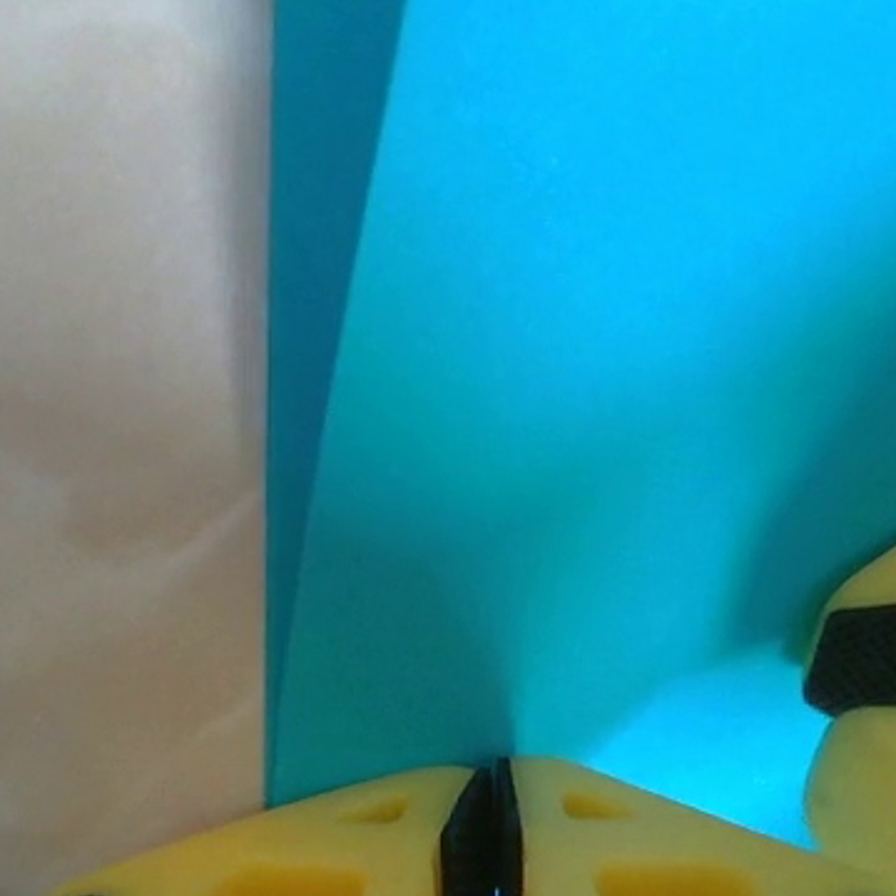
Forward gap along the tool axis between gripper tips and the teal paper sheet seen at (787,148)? around 1.8 cm
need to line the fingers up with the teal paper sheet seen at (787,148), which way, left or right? right
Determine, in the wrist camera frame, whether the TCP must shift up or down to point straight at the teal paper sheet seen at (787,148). up
